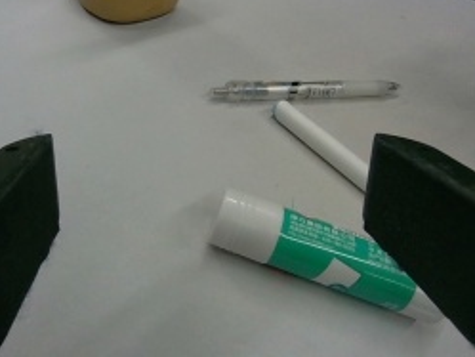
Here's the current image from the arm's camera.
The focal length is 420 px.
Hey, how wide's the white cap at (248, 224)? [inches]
1.0 in
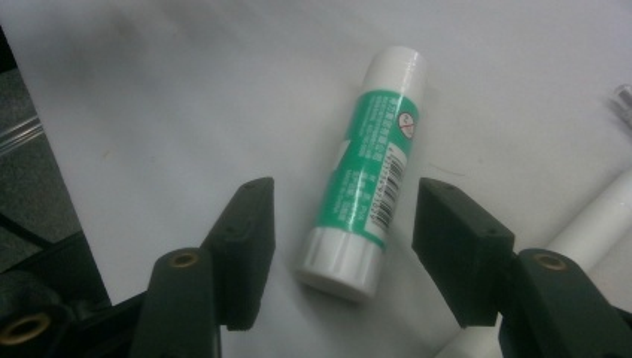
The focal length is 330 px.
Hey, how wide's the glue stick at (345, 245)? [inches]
0.9 in
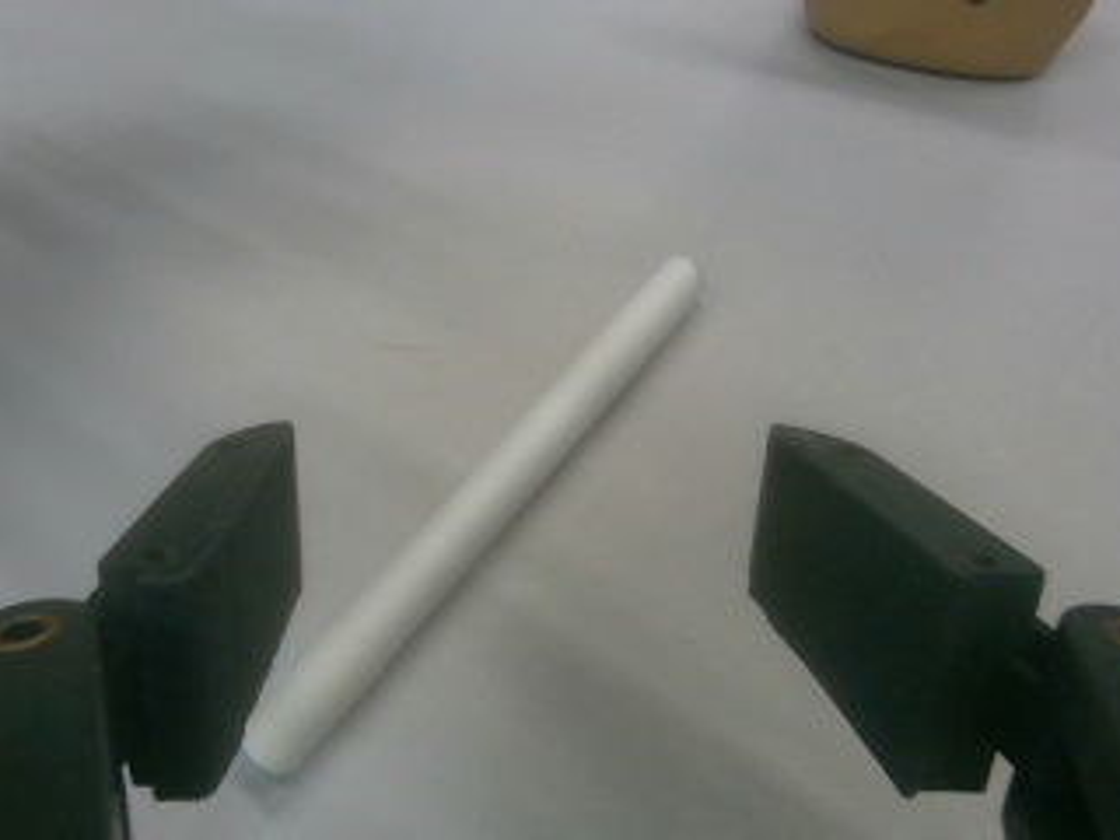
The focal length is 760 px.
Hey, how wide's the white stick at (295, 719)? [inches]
0.4 in
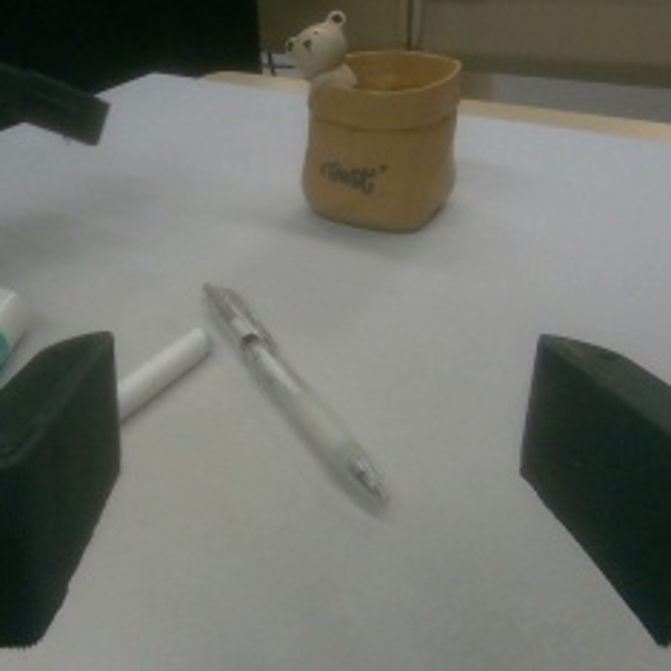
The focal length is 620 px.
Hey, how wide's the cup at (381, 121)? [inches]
2.9 in
